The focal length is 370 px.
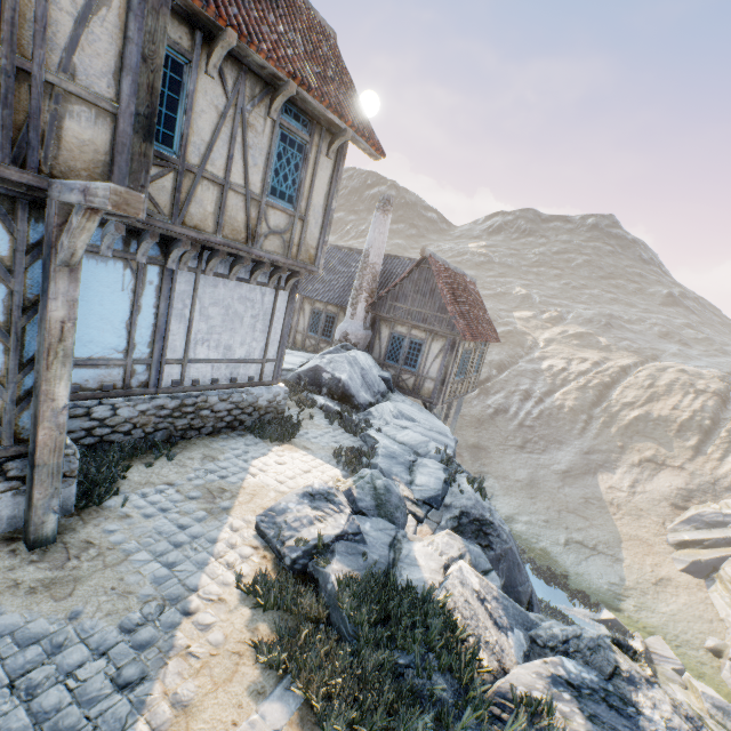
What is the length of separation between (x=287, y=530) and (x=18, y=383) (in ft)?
12.2

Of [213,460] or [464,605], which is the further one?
[213,460]

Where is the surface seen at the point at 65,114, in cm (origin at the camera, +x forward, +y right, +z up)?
(365, -300, 251)

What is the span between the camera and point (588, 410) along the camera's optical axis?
3897 centimetres

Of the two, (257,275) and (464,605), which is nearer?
(464,605)

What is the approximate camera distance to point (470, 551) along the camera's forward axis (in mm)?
5781

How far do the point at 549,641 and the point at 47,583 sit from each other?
19.3 ft

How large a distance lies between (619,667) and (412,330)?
41.7 feet

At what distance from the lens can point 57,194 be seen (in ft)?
11.6

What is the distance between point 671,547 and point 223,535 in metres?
31.1

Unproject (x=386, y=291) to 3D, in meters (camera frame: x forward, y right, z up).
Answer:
(15.92, 0.92, 3.21)

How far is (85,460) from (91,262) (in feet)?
10.1

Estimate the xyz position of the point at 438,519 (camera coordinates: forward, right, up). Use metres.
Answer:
(6.96, 1.38, -2.92)

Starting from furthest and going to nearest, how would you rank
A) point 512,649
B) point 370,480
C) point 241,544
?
1. point 370,480
2. point 241,544
3. point 512,649

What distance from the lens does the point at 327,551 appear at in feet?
16.2

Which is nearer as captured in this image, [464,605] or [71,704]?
[71,704]

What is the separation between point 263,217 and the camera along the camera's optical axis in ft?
23.3

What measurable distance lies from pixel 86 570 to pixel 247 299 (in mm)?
5453

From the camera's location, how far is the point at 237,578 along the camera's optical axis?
4.46m

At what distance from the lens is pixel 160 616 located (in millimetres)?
3871

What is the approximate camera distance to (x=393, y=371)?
16344 mm

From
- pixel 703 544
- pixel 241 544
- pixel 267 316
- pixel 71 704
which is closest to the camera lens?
pixel 71 704

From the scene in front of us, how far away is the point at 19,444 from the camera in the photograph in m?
4.29
